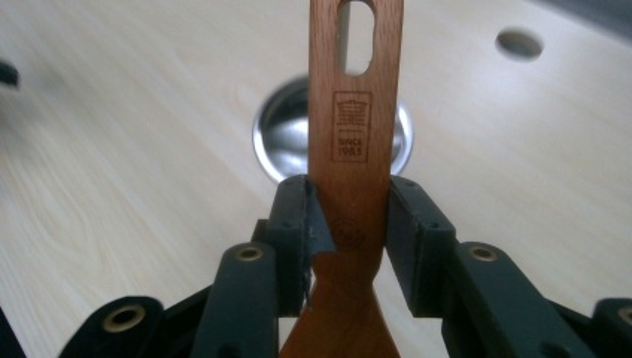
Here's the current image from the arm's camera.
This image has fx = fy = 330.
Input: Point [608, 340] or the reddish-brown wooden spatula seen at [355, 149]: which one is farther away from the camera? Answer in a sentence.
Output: Of point [608, 340] and the reddish-brown wooden spatula seen at [355, 149], the more distant from the viewpoint is the reddish-brown wooden spatula seen at [355, 149].
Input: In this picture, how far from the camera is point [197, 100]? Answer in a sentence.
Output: Looking through the camera, point [197, 100] is about 324 millimetres away.
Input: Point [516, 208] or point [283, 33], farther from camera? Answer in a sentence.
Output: Of point [516, 208] and point [283, 33], the more distant from the viewpoint is point [283, 33].
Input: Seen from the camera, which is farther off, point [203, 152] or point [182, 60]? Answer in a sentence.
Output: In terms of distance to the camera, between point [203, 152] and point [182, 60] the larger belongs to point [182, 60].
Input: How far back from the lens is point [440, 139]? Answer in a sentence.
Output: In camera coordinates, point [440, 139] has a depth of 297 millimetres.
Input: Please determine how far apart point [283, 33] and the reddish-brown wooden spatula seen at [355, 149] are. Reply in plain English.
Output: Straight-line distance, point [283, 33] to the reddish-brown wooden spatula seen at [355, 149]: 317 millimetres.
